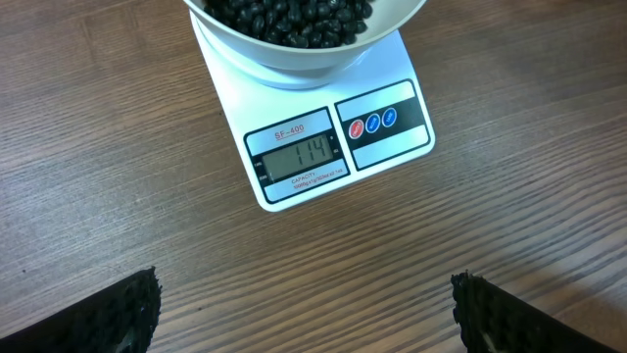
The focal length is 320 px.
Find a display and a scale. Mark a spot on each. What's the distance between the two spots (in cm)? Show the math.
Display: at (304, 155), depth ≈ 24.1 cm
Scale: at (329, 124), depth ≈ 24.3 cm
Offset across the image ≈ 3.1 cm
Depth offset = 24.3 - 24.1 = 0.2 cm
Straight-line distance = sqrt(offset across the image^2 + depth offset^2) = sqrt(3.1^2 + 0.2^2) = 3.1 cm
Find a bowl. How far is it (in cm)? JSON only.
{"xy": [338, 55], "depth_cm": 17.1}
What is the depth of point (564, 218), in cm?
29.0
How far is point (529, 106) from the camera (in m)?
0.29
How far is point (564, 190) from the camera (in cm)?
29.2
